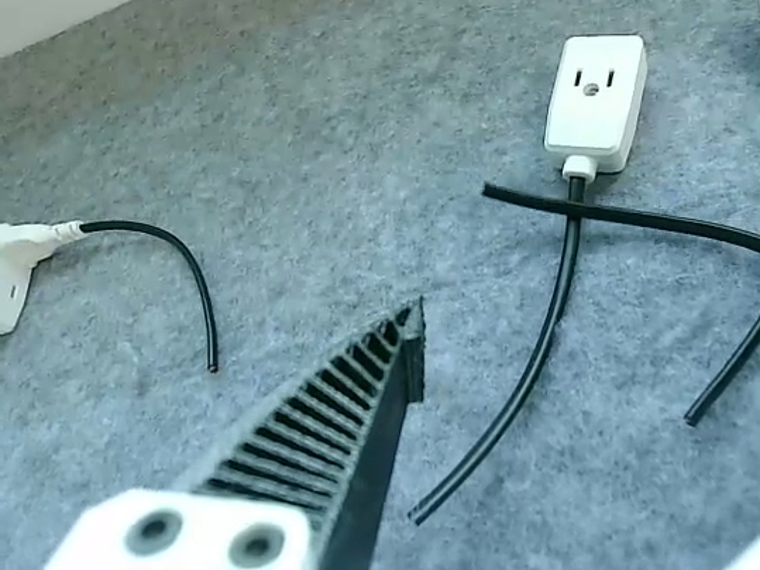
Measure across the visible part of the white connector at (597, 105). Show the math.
Real size ≈ 3.2 cm
Opposite edges: (551, 96), (638, 114)
Size in the image = √((638 − 551)² + (114 − 96)²) = 89 px
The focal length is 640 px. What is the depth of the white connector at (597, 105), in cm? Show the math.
Depth = focal length × real size ÷ size in the image = 640 × 3.2 ÷ 89 = 23.0 cm
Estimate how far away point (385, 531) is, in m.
0.189
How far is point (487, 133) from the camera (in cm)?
26.1
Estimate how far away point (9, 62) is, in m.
0.433
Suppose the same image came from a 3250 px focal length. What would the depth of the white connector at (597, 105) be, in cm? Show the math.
Depth = focal length × real size ÷ size in the image = 3250 × 3.2 ÷ 89 = 116.9 cm
